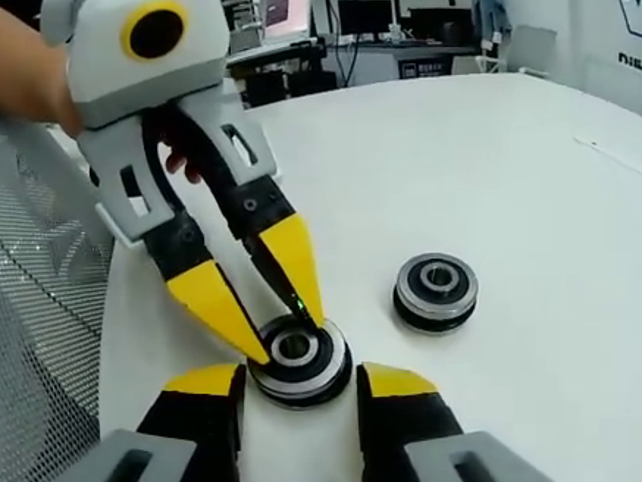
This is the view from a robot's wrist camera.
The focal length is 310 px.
Q1. Does the spot at pixel (415, 25) appear closer to the camera than the spot at pixel (423, 224) in this picture?
a) Yes
b) No
A1. b

Q2. distance camera the spot at pixel (387, 33)
a) 210.1 centimeters
b) 373.6 centimeters
c) 118.1 centimeters
A2. a

Q3. The small metal wheel @ (304, 354) — depth?
a) 12.2 centimeters
b) 26.2 centimeters
A3. a

Q4. What depth does the camera see the spot at pixel (435, 321) at?
a) 89.8 centimeters
b) 13.5 centimeters
c) 47.8 centimeters
d) 25.4 centimeters
A4. b

